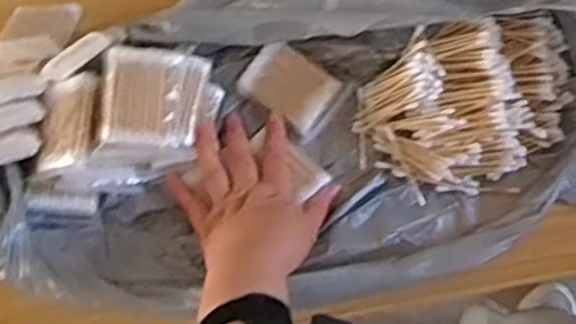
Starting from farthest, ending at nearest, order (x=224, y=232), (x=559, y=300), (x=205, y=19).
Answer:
1. (x=559, y=300)
2. (x=205, y=19)
3. (x=224, y=232)

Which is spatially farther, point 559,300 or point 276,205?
point 559,300

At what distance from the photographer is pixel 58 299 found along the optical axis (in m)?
0.59

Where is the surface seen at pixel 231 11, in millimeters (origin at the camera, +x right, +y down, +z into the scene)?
(-47, -127, 648)

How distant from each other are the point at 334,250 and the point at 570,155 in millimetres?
207

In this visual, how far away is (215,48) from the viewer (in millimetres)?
666

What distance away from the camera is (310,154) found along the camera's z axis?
0.64 meters

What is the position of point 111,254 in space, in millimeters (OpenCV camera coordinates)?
(-142, 76, 625)

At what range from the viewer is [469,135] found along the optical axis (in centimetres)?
59.9

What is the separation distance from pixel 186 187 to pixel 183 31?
0.13m

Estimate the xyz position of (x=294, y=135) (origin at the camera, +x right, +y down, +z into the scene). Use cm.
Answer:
(0.6, -2.2, 64.5)

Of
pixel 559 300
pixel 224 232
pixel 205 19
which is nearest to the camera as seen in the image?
pixel 224 232

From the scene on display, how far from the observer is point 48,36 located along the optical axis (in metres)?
0.66

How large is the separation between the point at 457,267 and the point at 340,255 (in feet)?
0.31

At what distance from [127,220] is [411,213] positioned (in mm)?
235

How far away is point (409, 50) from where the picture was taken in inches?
24.37

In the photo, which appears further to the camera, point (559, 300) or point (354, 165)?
point (559, 300)

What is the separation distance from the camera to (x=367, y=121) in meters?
0.64

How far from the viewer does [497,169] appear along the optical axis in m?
0.60

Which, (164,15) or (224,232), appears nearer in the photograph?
(224,232)

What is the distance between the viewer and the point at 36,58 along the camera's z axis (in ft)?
2.11

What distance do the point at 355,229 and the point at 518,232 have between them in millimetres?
131

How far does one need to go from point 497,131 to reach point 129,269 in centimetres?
31.7
